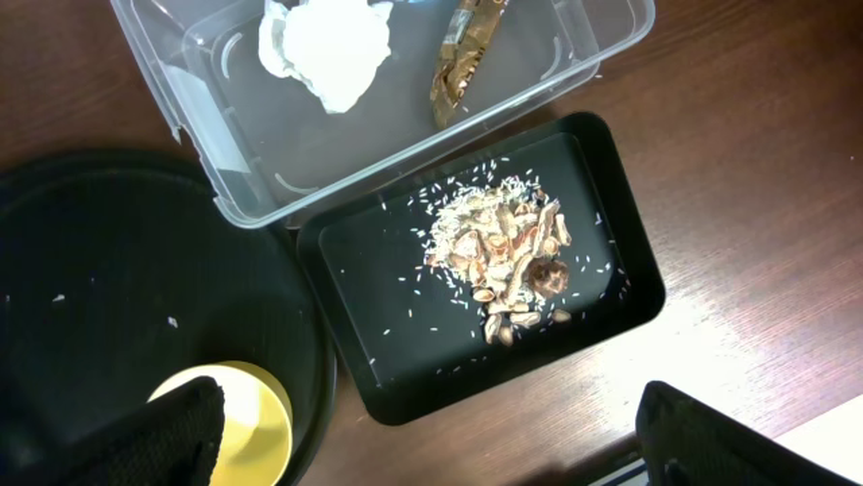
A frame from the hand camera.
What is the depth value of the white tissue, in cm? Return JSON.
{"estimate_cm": 31}

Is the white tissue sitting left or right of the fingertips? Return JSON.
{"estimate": "left"}

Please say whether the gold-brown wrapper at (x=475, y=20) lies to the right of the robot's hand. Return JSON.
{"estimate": true}

